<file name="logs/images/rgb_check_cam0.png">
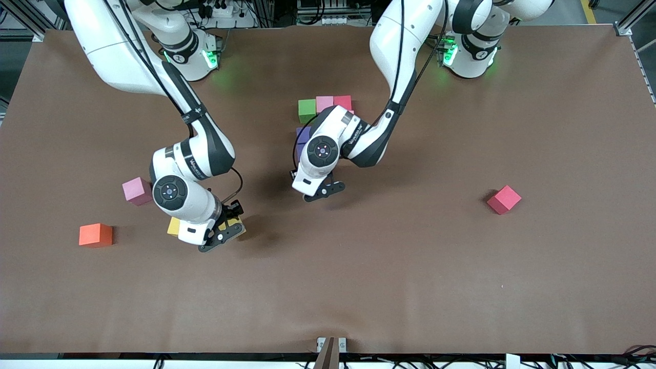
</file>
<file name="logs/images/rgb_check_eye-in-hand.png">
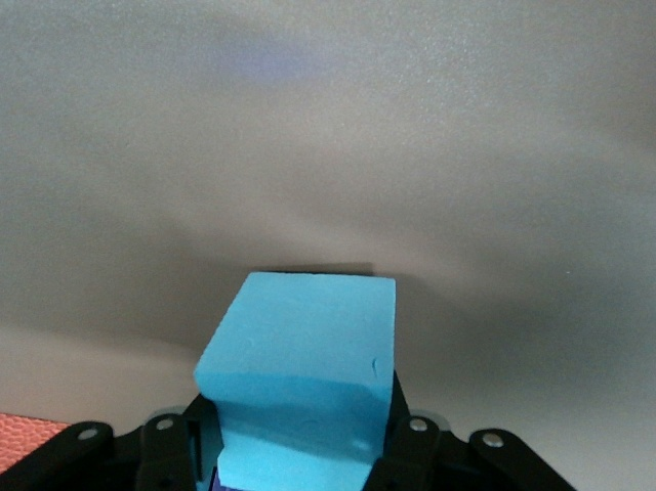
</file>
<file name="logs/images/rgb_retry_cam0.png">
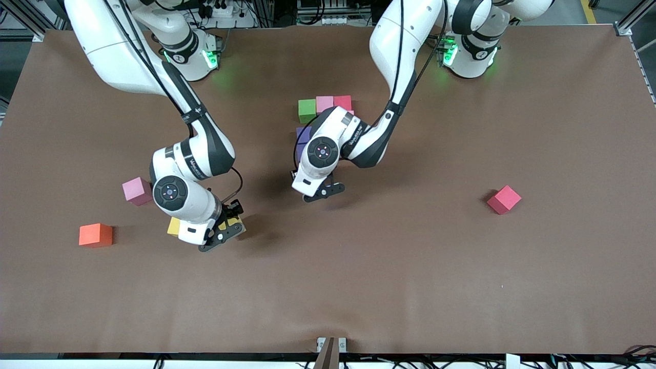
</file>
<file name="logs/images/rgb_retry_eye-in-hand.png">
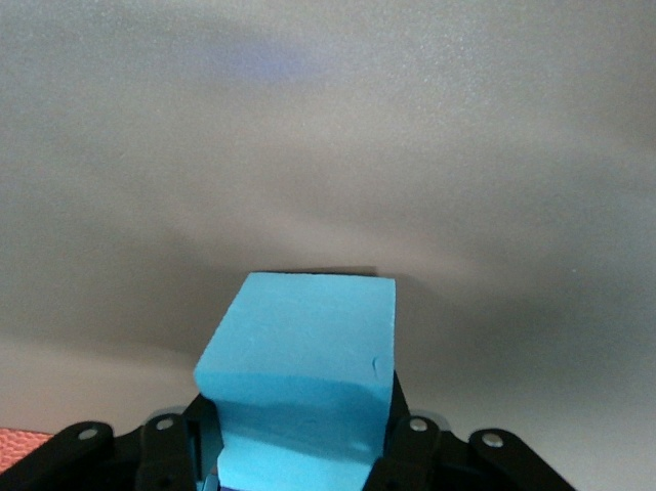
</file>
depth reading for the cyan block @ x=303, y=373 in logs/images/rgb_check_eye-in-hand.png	12cm
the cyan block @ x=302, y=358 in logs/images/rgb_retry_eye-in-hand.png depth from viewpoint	12cm
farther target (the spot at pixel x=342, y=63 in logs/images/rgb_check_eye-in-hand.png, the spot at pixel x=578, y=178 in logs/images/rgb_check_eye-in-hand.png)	the spot at pixel x=578, y=178 in logs/images/rgb_check_eye-in-hand.png
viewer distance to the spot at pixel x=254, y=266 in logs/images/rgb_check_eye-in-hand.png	17cm
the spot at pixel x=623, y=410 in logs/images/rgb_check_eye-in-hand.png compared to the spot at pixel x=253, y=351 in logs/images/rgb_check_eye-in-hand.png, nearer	the spot at pixel x=253, y=351 in logs/images/rgb_check_eye-in-hand.png
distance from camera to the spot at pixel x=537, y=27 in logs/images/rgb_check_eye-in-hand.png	14cm
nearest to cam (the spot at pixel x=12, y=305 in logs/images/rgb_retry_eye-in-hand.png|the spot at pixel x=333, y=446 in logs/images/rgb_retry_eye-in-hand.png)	the spot at pixel x=333, y=446 in logs/images/rgb_retry_eye-in-hand.png
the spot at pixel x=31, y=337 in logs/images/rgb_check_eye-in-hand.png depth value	18cm
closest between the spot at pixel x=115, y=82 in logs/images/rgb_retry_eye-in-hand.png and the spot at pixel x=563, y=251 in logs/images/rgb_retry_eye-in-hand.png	the spot at pixel x=115, y=82 in logs/images/rgb_retry_eye-in-hand.png
